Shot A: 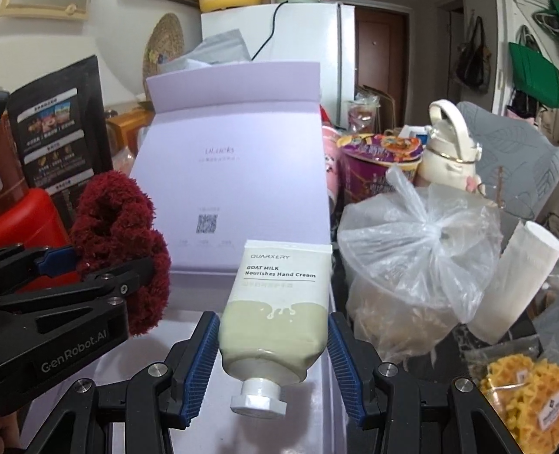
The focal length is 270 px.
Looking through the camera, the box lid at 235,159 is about 27.6 centimetres away.
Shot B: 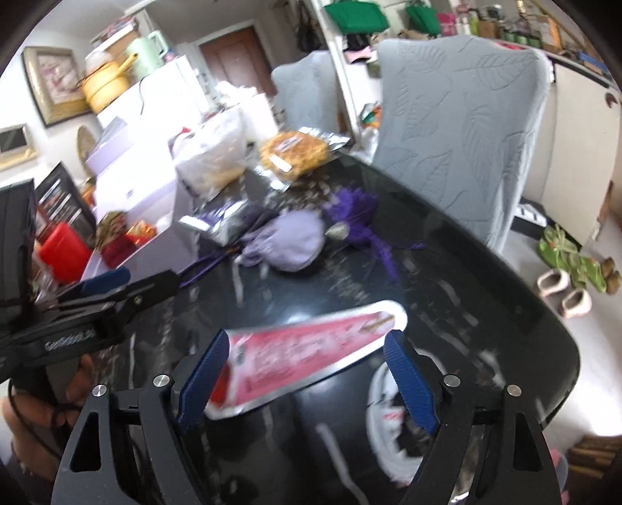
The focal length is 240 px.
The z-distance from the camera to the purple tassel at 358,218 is 22.1 centimetres.
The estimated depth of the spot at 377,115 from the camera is 166.8 centimetres.
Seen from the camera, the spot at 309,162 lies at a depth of 29.6 centimetres.
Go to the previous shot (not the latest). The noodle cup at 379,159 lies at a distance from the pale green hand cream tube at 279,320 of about 28.5 centimetres.
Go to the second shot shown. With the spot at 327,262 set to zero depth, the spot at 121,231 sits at 12.5 centimetres.
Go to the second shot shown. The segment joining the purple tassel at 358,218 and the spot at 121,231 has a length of 40.3 centimetres.
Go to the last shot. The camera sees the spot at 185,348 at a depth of 19.4 centimetres.
